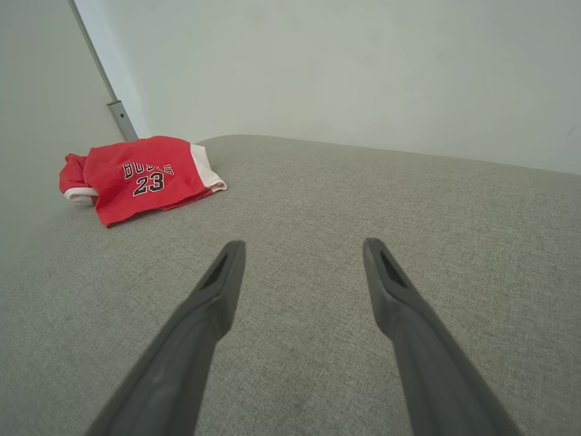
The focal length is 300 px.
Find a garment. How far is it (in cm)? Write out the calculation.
Location: (146, 174)
Edge pixels: (65, 196), (206, 158)
Span in pixels = sqrt((206 - 65)^2 + (196 - 158)^2) = 146 px
Actual span ≈ 17.5 cm
Distance from the camera = focal length * actual span / span in pixels = 300 * 17.5 / 146 = 36.0 cm
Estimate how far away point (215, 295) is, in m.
0.084
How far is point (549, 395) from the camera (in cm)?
13.4
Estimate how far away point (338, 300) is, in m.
0.193
